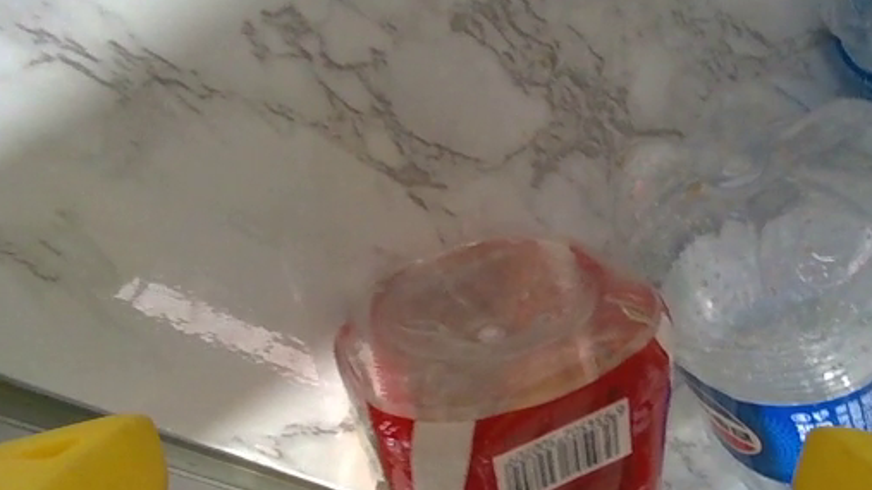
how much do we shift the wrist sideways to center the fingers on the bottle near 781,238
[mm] right by 61
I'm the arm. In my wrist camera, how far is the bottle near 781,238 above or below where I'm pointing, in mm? up by 6
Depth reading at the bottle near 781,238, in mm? 132
